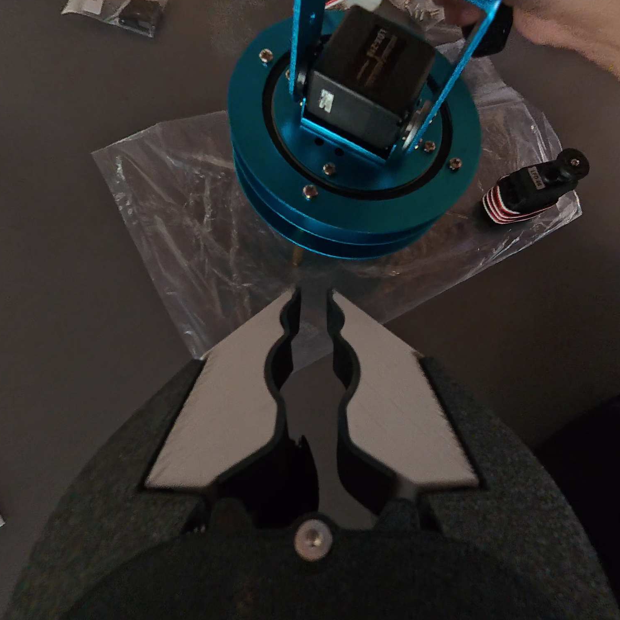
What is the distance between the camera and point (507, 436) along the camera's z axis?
2.77 inches

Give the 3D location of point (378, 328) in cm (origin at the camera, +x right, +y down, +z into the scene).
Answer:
(2.2, 0.7, 10.8)

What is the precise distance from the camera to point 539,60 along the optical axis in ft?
0.946

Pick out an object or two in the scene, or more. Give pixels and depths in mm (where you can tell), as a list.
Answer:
- forearm [608,36]: 183 mm
- dark table [29,143]: 213 mm
- clear plastic sheet [196,220]

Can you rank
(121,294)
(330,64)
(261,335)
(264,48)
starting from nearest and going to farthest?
(261,335)
(330,64)
(264,48)
(121,294)

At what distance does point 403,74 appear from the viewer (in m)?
0.133

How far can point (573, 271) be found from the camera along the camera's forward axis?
9.44 inches

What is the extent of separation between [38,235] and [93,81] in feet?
0.368

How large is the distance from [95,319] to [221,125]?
5.66 inches

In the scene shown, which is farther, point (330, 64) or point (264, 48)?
point (264, 48)

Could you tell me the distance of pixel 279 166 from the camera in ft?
0.479

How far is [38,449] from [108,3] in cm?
29.2

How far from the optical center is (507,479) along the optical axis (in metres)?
0.062

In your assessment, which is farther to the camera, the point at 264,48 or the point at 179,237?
the point at 179,237

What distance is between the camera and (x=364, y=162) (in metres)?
0.152

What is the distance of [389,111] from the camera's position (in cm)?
12.9

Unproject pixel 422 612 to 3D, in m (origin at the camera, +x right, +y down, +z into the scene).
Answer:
(0.015, 0.040, 0.042)
